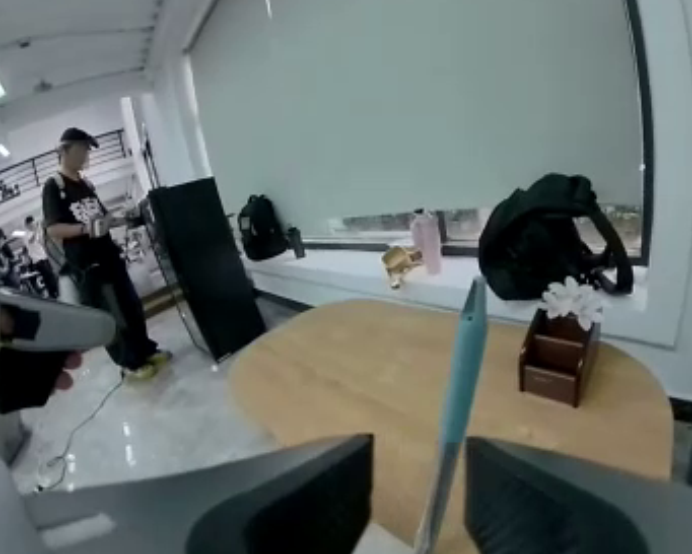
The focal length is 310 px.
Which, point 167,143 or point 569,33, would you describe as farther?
point 167,143

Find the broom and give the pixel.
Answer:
(445, 449)

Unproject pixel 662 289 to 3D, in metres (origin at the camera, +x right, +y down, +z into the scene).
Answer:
(0.758, 0.021, 0.494)

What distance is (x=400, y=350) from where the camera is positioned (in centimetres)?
66.4

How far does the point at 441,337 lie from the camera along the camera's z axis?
0.65 metres

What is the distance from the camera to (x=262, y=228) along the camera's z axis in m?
2.36

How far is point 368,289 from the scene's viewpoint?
1.47 m

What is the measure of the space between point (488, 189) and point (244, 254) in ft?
7.19

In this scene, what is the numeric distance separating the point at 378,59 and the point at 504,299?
3.614ft

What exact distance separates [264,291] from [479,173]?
207.8cm

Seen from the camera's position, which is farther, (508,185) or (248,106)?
(248,106)

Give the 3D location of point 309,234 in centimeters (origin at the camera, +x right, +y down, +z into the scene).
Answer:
(-25.1, -28.9, 211.5)

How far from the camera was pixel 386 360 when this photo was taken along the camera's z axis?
646 millimetres

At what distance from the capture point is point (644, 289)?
0.61 metres

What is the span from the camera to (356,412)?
522mm

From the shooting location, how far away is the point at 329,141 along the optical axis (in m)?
1.58

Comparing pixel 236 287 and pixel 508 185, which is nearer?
pixel 508 185

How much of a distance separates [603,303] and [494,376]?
48.5cm
